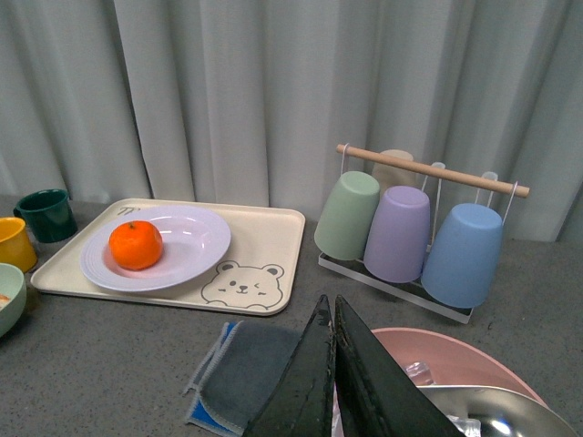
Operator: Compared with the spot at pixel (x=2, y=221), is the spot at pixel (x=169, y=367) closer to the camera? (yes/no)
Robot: yes
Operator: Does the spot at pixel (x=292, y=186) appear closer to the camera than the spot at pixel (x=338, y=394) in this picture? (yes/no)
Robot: no
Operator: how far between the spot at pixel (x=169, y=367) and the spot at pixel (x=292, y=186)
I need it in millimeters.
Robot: ~383 mm
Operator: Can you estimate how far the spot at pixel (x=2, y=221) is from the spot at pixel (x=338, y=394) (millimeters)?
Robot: My estimate is 677 mm.
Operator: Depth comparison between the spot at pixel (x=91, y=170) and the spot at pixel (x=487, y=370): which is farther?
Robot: Probably the spot at pixel (x=91, y=170).
